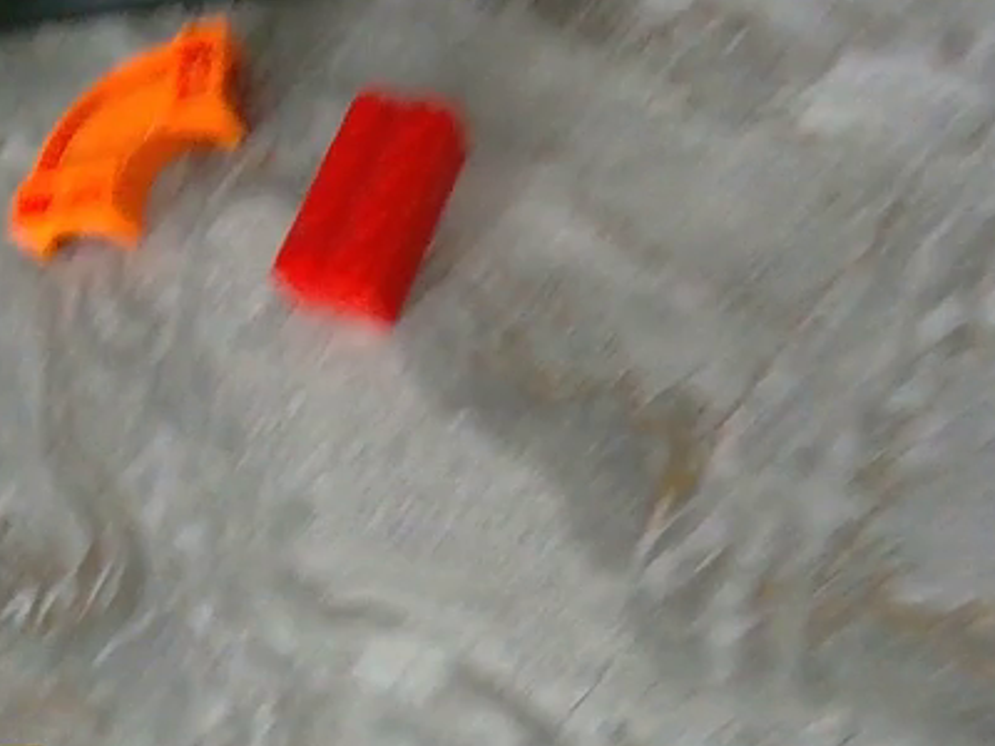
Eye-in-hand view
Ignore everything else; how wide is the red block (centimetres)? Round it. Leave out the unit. 4
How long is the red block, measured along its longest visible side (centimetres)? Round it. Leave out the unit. 6
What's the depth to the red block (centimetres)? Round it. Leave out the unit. 26
